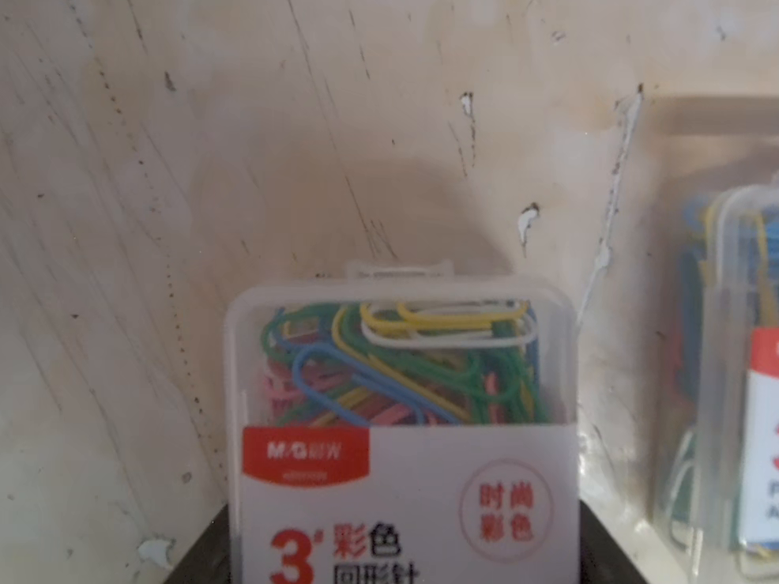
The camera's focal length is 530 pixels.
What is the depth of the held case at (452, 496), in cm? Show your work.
Physical size ≈ 4.7 cm
Edges: (229, 500), (578, 494)
Size in pixels = √((578 − 229)² + (500 − 494)²) = 349 px
Distance = focal length × physical size ÷ size in pixels = 530 × 4.7 ÷ 349 = 7.1 cm
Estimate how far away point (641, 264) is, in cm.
10.0
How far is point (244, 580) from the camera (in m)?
0.071
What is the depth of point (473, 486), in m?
0.071
